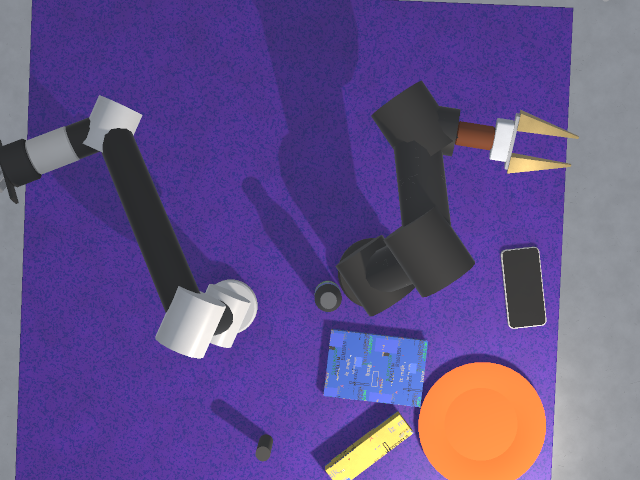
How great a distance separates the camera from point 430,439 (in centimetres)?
156.5

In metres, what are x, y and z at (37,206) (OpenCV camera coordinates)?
(-0.567, -0.067, 1.569)

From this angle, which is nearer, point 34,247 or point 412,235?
point 412,235

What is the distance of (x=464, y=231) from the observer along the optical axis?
157.0 cm

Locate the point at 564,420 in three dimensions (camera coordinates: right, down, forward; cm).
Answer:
(70.2, 51.8, 224.4)

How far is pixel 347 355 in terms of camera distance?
1556 mm

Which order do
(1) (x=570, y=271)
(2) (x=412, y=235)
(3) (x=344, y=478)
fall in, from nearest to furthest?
(2) (x=412, y=235) < (3) (x=344, y=478) < (1) (x=570, y=271)

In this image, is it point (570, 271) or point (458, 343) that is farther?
point (570, 271)

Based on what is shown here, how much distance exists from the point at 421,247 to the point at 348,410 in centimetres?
48.0

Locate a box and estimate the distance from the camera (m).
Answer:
(369, 448), 1.540 m

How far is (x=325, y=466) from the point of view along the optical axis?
1.565m

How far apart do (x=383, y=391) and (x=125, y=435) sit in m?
0.527

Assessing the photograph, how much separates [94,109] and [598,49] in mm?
1503

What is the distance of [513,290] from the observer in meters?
1.564

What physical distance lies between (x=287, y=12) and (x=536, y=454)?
101.4 centimetres

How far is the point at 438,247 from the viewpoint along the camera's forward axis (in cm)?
124.5

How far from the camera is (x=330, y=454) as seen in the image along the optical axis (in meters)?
1.578

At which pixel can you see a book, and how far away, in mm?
(375, 368), 1556 mm

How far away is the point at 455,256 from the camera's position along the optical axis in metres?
1.252
